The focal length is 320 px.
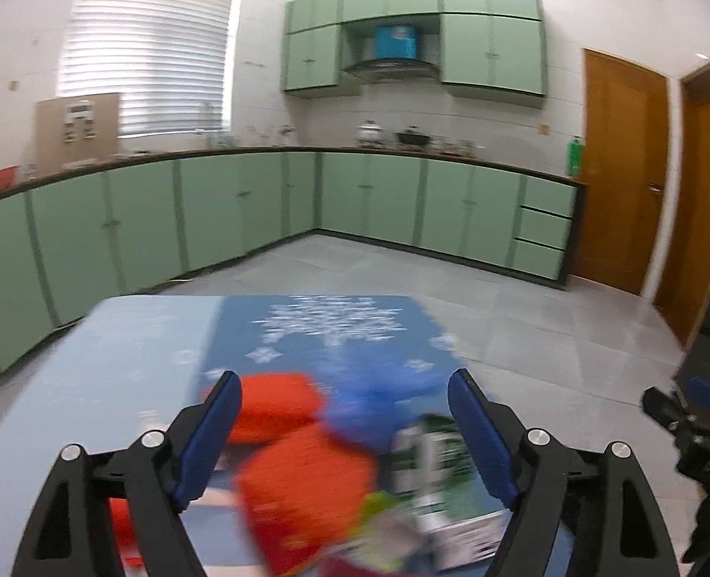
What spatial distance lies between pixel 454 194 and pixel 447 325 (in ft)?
3.558

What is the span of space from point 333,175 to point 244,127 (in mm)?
890

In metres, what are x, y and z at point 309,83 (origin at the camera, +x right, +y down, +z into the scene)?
(-0.399, -1.848, 2.410)

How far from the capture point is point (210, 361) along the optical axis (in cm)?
35.6

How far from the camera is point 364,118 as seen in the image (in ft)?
8.889

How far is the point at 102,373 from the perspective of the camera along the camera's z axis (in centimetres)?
29.8

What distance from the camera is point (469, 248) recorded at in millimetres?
2186

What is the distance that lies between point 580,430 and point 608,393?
1.069ft

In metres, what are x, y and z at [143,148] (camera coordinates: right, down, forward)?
(-1.387, -0.930, 1.601)

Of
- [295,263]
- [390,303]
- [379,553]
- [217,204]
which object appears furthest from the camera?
[295,263]

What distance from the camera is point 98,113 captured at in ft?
3.493

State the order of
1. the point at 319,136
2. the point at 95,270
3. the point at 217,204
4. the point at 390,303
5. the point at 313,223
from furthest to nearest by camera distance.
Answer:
the point at 319,136, the point at 313,223, the point at 217,204, the point at 95,270, the point at 390,303

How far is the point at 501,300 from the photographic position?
1741mm

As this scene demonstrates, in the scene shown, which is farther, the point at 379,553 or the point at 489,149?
the point at 489,149

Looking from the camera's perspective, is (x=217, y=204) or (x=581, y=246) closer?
(x=217, y=204)

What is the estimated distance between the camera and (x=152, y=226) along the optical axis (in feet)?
4.700

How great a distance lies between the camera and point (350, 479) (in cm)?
18.3

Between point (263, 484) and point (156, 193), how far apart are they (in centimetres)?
171.7

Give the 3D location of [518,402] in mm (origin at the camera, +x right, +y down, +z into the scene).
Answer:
(591, 409, 984)

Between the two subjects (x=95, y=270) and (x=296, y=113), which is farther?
(x=296, y=113)

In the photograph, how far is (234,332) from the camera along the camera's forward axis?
16.47 inches

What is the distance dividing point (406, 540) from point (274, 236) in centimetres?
232.7

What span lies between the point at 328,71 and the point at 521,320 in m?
2.448
